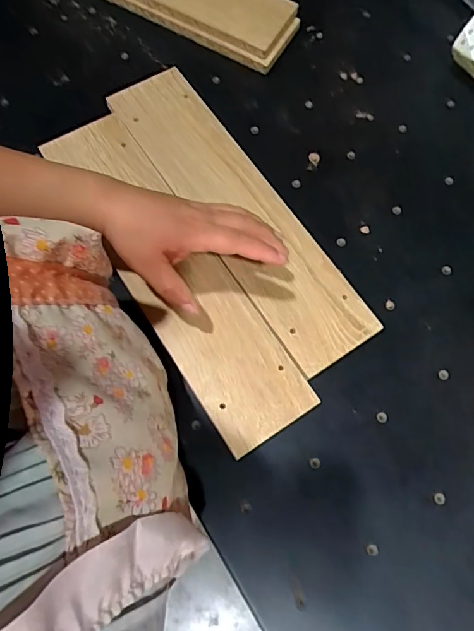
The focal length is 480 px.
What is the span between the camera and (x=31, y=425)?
0.255 m

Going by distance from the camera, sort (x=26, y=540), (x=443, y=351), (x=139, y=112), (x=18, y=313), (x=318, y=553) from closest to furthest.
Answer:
(x=26, y=540), (x=18, y=313), (x=318, y=553), (x=443, y=351), (x=139, y=112)

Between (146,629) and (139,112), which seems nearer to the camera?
(146,629)

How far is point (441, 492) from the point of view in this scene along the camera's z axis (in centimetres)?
42.5

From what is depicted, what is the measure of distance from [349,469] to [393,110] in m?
0.422

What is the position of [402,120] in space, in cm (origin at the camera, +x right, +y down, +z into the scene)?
(19.9, -23.4, 58.2)

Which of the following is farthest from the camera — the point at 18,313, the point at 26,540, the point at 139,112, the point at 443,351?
the point at 139,112

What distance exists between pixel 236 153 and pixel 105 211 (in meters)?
0.208

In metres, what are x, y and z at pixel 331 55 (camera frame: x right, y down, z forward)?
(0.119, -0.328, 0.610)

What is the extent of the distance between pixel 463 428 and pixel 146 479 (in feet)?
1.006

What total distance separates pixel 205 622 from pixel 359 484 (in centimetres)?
98.0

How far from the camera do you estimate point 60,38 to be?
588 millimetres

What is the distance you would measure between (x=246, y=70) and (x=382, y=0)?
234 mm

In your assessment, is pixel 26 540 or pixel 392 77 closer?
pixel 26 540

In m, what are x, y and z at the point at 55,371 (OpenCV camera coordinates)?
(-0.103, 0.032, 0.276)

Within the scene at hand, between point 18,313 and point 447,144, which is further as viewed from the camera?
point 447,144

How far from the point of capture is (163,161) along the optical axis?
52.4 cm

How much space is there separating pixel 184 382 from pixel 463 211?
14.04 inches

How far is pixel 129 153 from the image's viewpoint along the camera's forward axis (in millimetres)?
526

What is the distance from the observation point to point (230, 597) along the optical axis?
46.55 inches

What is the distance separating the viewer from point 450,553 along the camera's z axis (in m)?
0.409

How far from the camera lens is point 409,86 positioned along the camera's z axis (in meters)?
0.595

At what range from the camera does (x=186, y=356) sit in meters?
0.444
